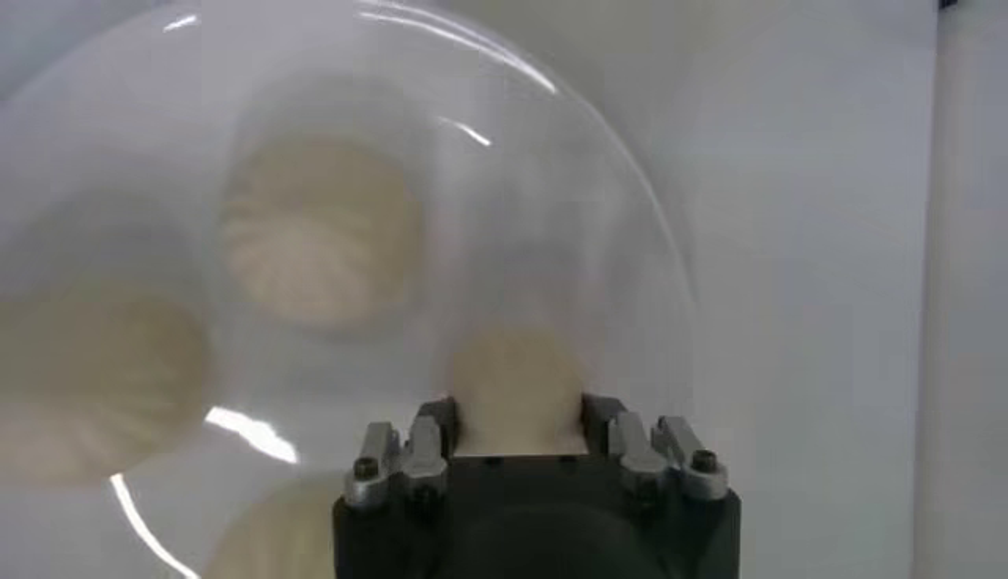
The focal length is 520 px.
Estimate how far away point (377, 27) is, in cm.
22.5
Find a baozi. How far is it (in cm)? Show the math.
Pixel: (511, 376)
Edge pixels: (451, 394), (583, 388)
Span in the image = √((583 − 451)² + (394 − 388)²) = 132 px
Physical span ≈ 5.8 cm
Distance = focal length × physical span ÷ span in the image = 520 × 5.8 ÷ 132 = 22.8 cm
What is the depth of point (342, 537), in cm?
13.8
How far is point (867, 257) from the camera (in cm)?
29.0
